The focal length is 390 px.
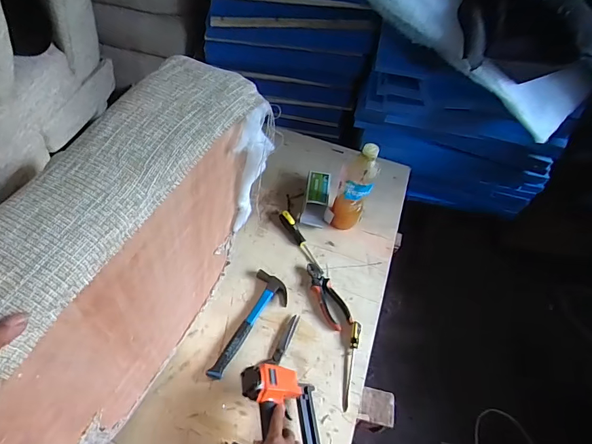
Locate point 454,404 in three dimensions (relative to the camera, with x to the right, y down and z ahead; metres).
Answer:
(0.507, 0.591, 1.308)

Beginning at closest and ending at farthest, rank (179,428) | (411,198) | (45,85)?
1. (179,428)
2. (45,85)
3. (411,198)

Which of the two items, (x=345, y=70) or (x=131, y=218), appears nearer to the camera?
(x=131, y=218)

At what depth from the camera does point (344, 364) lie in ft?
2.795

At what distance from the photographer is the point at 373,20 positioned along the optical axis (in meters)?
1.110

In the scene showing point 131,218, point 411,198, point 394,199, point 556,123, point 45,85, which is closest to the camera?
point 131,218

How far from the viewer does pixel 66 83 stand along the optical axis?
1.003m

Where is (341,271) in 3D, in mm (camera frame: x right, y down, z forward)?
(112, 124, 990)

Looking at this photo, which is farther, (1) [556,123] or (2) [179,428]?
(1) [556,123]

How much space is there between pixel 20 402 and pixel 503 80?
927mm

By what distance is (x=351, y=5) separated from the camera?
3.502ft

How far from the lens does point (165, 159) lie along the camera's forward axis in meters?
0.410

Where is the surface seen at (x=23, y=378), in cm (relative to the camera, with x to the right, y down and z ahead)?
(-25.5, 14.7, 34.2)

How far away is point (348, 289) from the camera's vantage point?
956mm

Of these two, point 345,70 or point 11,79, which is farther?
point 345,70

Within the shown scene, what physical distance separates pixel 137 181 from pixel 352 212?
26.64 inches

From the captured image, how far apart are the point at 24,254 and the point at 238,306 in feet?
1.990

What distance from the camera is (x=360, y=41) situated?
1159 mm

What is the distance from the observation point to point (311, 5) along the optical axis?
1069mm

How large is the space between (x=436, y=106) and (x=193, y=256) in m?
0.731

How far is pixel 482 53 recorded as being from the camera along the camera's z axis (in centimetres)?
77.8

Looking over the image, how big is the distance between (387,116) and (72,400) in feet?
3.142

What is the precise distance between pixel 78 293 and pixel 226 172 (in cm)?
29.0
